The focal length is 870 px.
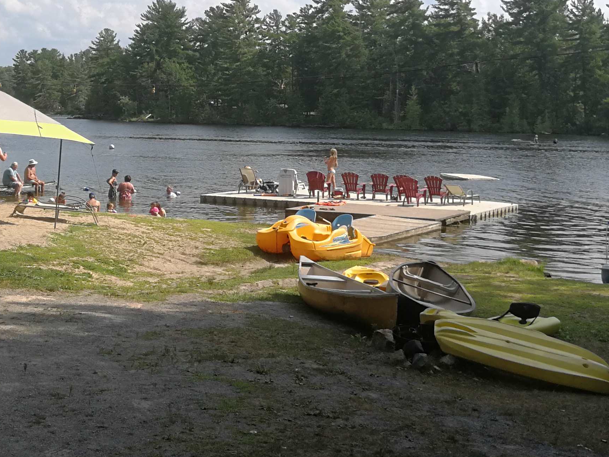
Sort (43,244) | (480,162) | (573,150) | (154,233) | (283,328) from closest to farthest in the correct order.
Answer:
(283,328), (43,244), (154,233), (480,162), (573,150)

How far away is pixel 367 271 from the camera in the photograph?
44.1 feet

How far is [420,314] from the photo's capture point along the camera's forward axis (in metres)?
10.9

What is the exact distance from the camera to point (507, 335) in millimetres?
9464

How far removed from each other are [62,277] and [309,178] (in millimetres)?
17848

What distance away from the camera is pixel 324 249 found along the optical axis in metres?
17.6

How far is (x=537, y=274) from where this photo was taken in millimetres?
17114

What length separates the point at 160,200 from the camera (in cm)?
3366

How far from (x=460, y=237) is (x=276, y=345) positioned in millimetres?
16873

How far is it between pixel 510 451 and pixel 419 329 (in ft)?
12.7

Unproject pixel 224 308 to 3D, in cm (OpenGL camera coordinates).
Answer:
(-108, -105, -1168)

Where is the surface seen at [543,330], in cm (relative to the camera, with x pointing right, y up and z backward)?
(272, -115, -1078)

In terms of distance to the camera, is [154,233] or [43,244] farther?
[154,233]

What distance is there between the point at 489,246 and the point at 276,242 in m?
8.70

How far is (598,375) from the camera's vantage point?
8.87 metres

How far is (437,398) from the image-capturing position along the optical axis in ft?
27.3

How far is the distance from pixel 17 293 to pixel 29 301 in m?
0.55

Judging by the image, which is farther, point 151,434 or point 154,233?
point 154,233

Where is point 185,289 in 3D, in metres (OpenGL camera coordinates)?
(-1.84, -0.93, -13.39)

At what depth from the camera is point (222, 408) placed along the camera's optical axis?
23.2ft

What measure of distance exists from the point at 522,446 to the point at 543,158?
197ft

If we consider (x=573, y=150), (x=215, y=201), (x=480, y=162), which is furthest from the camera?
(x=573, y=150)

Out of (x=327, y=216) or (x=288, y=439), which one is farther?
(x=327, y=216)
